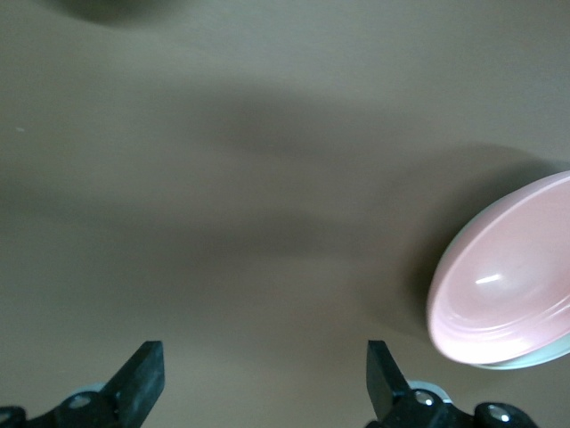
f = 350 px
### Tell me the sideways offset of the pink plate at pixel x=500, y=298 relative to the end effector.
Right by 20.4 cm

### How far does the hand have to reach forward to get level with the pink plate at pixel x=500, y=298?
14.7 cm

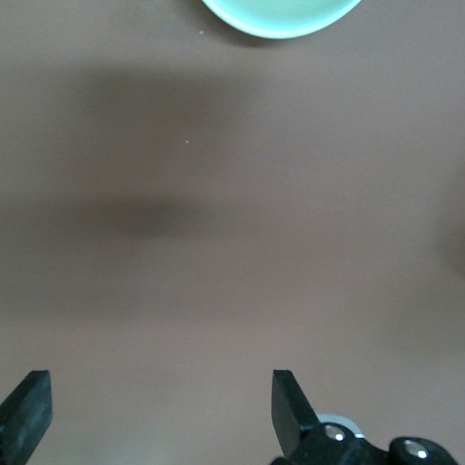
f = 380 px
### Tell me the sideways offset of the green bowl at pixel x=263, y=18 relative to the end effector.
Right by 6.1 cm

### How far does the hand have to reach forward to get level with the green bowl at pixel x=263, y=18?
9.6 cm

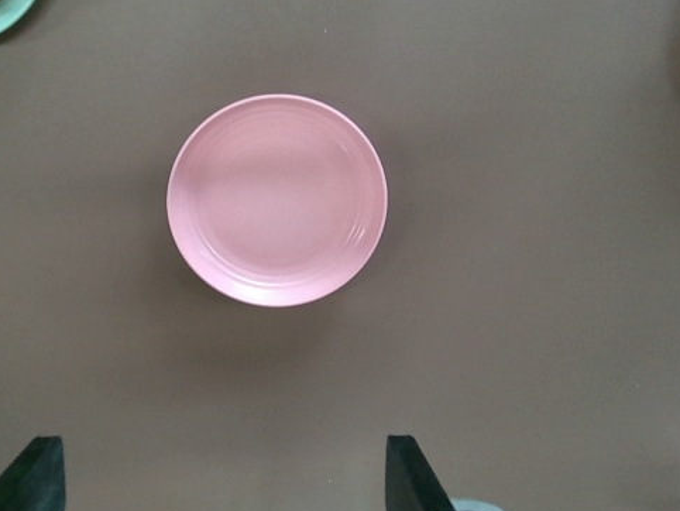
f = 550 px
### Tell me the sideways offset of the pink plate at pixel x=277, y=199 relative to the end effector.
Right by 2.5 cm

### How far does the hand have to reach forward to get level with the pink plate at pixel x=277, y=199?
35.5 cm

